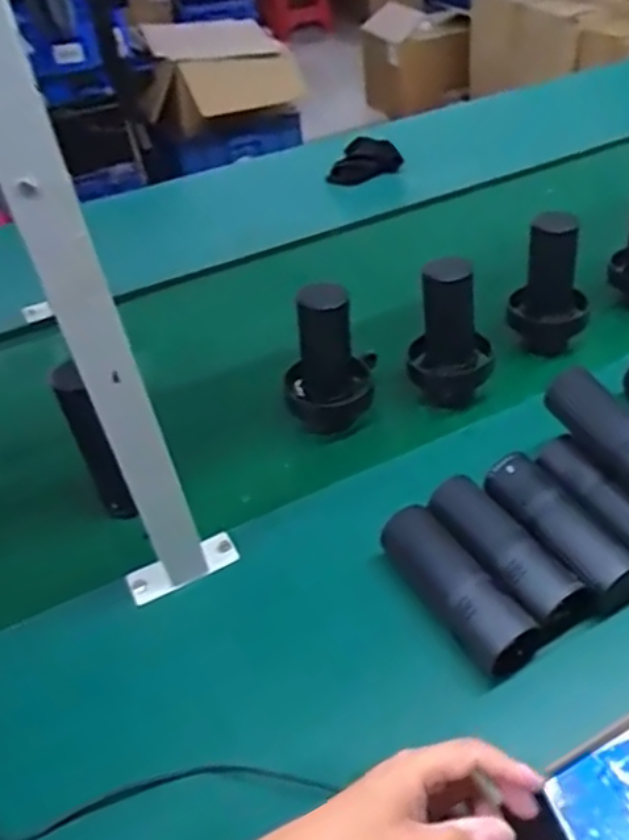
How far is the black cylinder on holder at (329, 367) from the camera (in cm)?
82.9
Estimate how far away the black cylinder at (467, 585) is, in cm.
66.5
